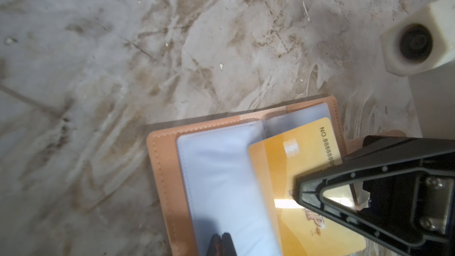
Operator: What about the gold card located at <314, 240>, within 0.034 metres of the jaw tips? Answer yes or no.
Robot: No
